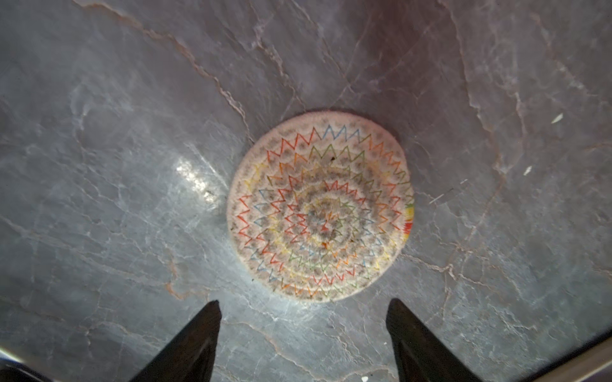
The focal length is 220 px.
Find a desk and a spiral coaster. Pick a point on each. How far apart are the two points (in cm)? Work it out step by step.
Desk: at (132, 166), depth: about 10.7 cm
Spiral coaster: at (319, 206), depth: about 11.8 cm
Difference in the image plane: about 9.6 cm
Depth difference = 11.8 - 10.7 = 1.1 cm
Straight-line distance = sqrt(difference in the image plane^2 + depth difference^2) = sqrt(9.6^2 + 1.1^2) = 9.7 cm
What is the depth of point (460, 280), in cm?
15.1
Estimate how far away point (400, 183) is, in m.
0.12
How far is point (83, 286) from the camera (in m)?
0.12
